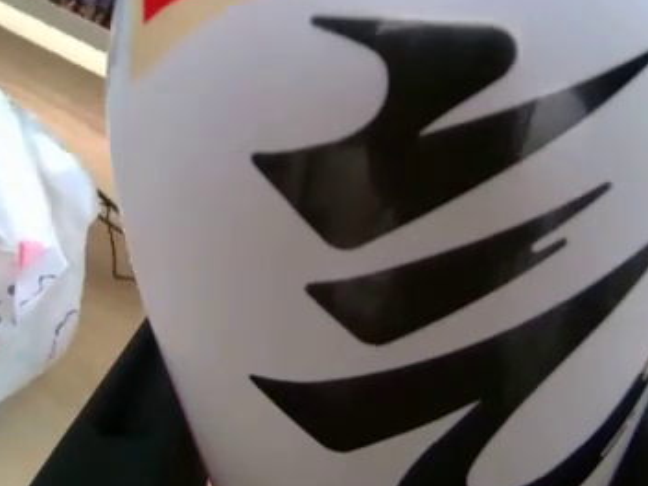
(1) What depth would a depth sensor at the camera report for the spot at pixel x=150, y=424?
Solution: Looks like 0.081 m.
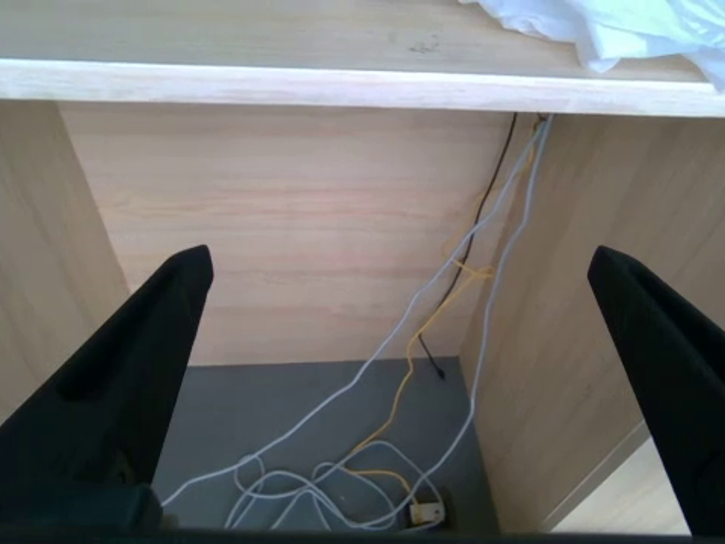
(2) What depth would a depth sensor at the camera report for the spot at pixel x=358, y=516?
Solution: Looks like 0.973 m.
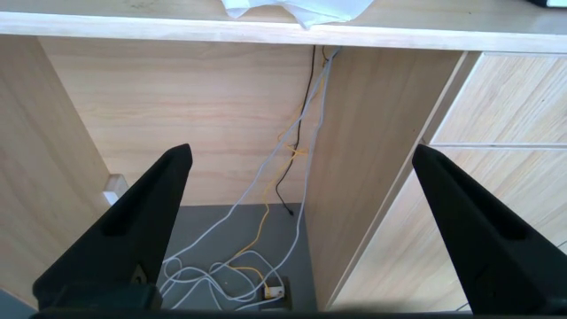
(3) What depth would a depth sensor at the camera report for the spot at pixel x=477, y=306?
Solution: Looks like 0.090 m.
